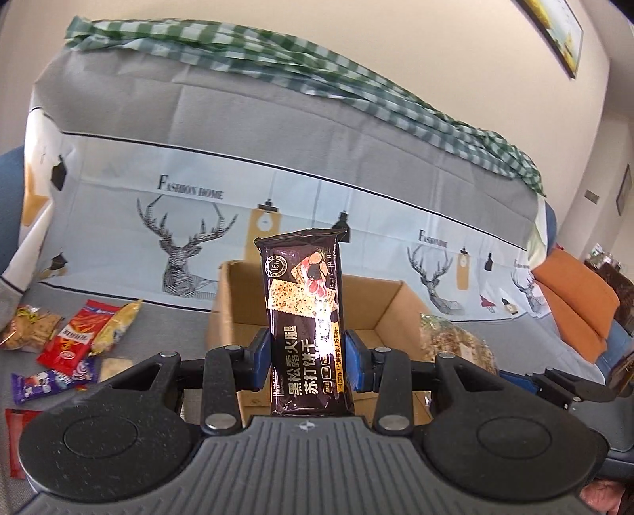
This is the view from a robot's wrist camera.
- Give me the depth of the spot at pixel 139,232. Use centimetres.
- 47.8 centimetres
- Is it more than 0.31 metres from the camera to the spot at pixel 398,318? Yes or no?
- yes
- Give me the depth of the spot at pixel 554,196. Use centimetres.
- 124.4 centimetres
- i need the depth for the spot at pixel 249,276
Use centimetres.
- 36.3 centimetres
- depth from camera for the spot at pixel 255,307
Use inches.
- 15.4 inches
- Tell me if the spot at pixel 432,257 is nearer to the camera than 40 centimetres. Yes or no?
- no
